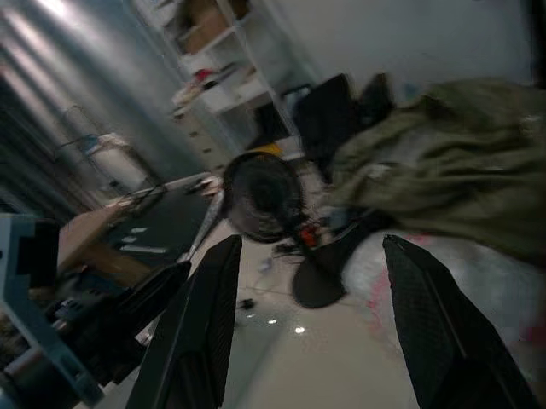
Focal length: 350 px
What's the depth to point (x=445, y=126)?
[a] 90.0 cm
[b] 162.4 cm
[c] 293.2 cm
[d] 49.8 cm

a

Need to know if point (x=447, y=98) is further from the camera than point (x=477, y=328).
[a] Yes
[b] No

a

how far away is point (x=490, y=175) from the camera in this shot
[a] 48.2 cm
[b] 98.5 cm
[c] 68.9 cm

c

